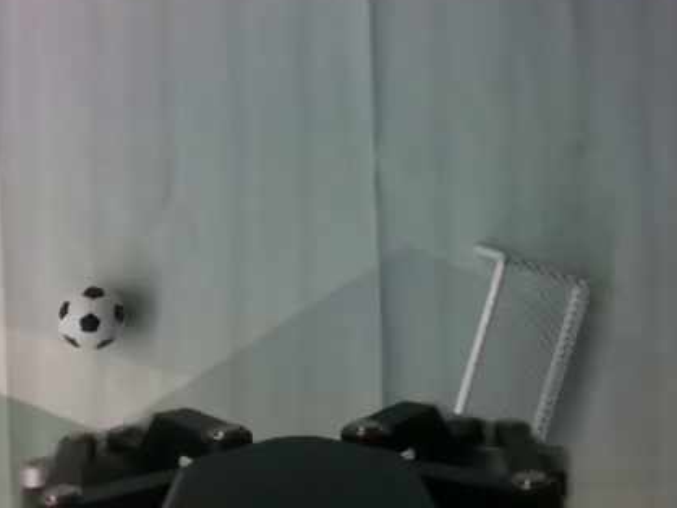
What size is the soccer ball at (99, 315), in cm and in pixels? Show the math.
Physical span ≈ 3.4 cm
Edges: (63, 337), (120, 303)
Apparent span = sqrt((120 - 63)^2 + (337 - 303)^2) = 66 px
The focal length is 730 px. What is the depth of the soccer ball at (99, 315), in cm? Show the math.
Depth = focal length * physical span / apparent span = 730 * 3.4 / 66 = 37.6 cm
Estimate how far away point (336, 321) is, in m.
0.42
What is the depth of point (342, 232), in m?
0.42
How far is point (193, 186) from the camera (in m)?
0.42
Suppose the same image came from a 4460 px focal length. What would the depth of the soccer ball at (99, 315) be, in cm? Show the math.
Depth = focal length * physical span / apparent span = 4460 * 3.4 / 66 = 229.8 cm
